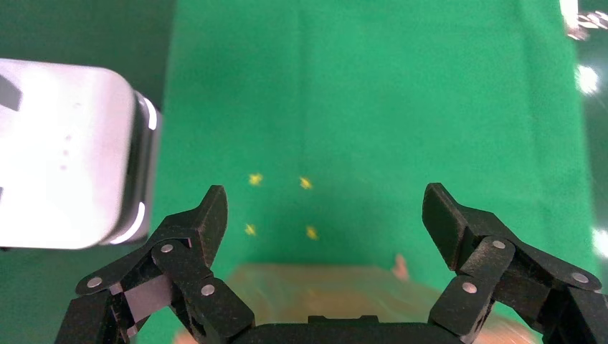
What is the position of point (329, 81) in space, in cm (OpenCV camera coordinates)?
(2.9, -11.7, 38.9)

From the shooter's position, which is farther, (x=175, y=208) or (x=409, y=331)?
(x=175, y=208)

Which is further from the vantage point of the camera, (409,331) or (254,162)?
(254,162)

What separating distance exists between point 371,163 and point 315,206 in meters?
0.087

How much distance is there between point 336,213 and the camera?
37.7cm

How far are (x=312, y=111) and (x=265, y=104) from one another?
0.058 m

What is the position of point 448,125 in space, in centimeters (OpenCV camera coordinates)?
(17.6, -6.2, 38.4)

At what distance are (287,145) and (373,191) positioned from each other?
0.119 m

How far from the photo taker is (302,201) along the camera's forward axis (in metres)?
0.378

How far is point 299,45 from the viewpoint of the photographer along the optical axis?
393 mm

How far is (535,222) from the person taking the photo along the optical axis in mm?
384

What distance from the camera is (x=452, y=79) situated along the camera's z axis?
390 millimetres

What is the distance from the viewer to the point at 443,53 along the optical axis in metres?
0.393

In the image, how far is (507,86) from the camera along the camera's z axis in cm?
38.9

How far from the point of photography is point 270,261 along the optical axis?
1.200ft

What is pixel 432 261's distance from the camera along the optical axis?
372mm

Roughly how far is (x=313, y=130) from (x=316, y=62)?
8.6cm

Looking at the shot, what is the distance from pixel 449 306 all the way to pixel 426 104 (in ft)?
1.156

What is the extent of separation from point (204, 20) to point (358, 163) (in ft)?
0.875

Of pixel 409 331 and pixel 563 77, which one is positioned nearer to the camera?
pixel 409 331

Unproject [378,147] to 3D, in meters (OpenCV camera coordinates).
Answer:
(0.089, -0.034, 0.383)
